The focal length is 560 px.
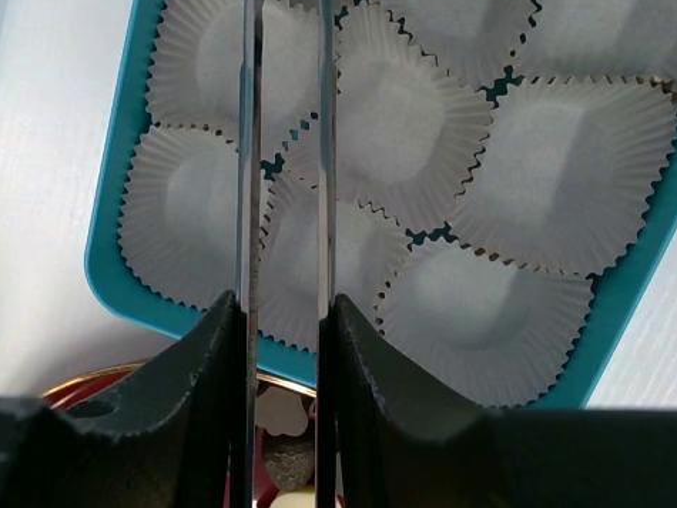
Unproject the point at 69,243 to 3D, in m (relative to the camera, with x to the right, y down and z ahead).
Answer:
(-0.127, -0.005, 0.254)

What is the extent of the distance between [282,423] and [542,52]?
181 mm

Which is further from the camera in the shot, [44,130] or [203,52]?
[44,130]

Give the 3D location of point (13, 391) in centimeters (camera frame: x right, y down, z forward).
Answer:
(-17.0, 7.2, 28.0)

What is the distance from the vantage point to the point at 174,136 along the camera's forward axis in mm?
212

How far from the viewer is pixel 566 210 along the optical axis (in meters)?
0.22

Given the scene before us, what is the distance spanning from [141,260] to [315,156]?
0.278ft

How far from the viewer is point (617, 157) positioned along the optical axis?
0.693 feet

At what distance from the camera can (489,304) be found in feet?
0.79

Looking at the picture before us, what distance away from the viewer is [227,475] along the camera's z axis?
0.355 feet

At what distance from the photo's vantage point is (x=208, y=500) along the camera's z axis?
0.280 ft

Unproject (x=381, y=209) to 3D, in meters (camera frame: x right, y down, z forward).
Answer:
(0.016, -0.017, 0.216)

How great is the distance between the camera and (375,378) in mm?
90

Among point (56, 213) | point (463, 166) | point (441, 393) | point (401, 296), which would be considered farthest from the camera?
point (56, 213)

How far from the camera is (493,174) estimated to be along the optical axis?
22.2 cm

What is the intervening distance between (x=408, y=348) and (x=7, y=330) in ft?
0.65

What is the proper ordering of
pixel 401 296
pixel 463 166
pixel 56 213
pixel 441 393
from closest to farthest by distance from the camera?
pixel 441 393
pixel 463 166
pixel 401 296
pixel 56 213

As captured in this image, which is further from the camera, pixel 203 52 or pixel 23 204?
pixel 23 204

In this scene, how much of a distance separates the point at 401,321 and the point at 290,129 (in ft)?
0.29

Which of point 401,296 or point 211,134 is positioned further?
point 401,296

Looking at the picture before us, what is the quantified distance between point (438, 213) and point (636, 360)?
4.43 inches

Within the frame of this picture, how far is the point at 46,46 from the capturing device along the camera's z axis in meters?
0.23

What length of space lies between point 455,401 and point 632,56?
0.18 m
